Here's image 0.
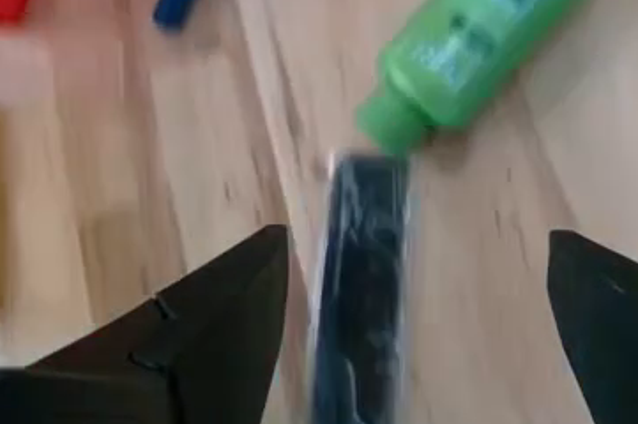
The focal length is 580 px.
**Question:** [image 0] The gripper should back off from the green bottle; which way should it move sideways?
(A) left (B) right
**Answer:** (A) left

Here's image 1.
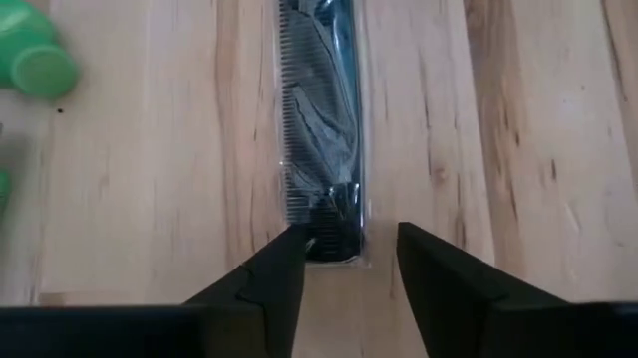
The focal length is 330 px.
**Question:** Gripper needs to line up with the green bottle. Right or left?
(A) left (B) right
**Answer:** (A) left

